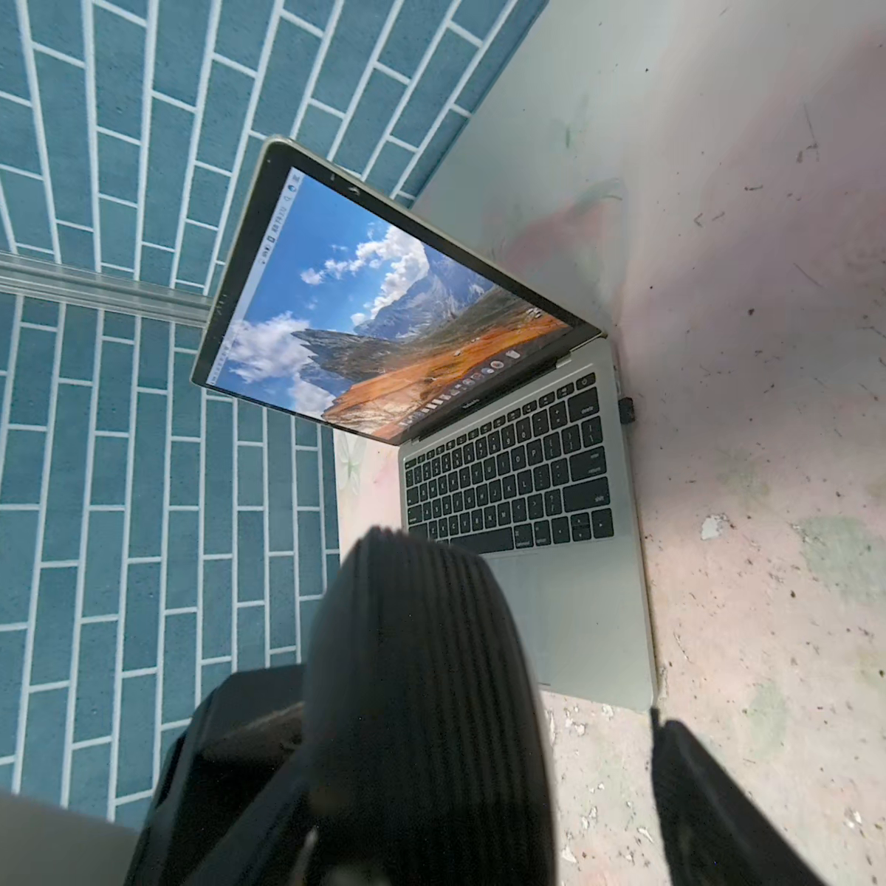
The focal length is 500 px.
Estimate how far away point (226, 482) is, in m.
0.70
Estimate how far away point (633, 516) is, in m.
0.30
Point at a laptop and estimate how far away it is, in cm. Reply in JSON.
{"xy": [372, 330], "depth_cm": 33.5}
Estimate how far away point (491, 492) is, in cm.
41.5
